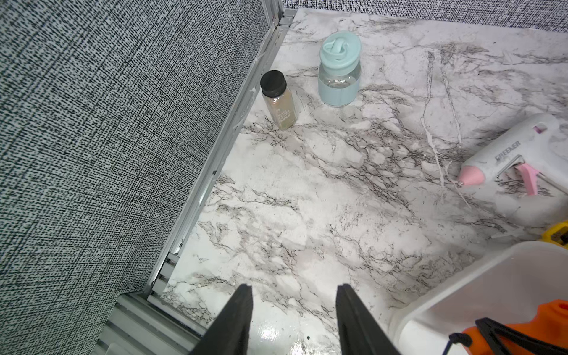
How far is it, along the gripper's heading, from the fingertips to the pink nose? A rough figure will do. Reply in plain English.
Still 21 centimetres.
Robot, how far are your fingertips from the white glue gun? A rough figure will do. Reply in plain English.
Roughly 41 centimetres.
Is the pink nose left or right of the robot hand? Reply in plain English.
Right!
